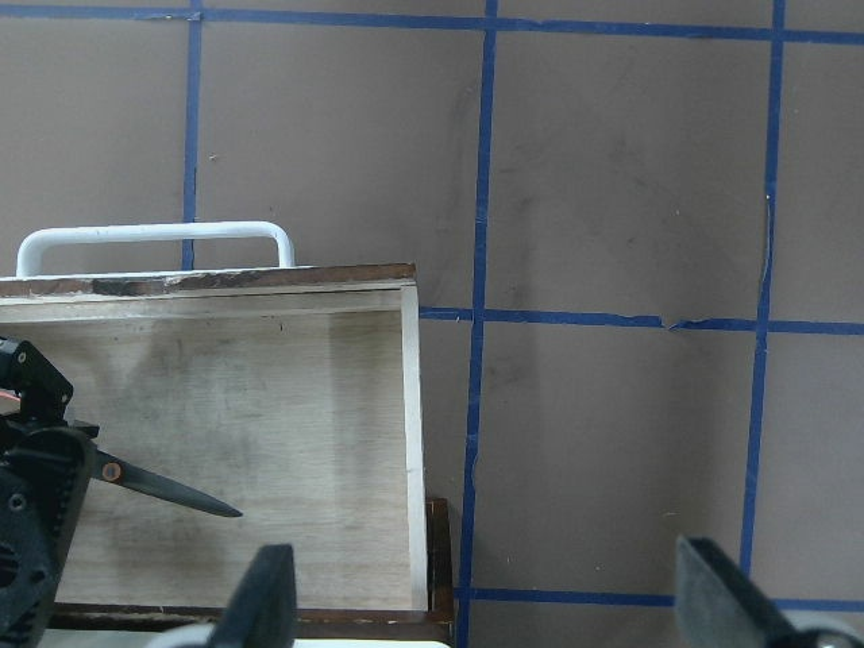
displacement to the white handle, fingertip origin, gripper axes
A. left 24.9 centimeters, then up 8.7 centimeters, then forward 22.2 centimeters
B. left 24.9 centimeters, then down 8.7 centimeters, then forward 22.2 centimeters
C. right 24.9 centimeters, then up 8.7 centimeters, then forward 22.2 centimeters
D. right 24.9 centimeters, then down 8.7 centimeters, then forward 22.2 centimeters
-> A. left 24.9 centimeters, then up 8.7 centimeters, then forward 22.2 centimeters
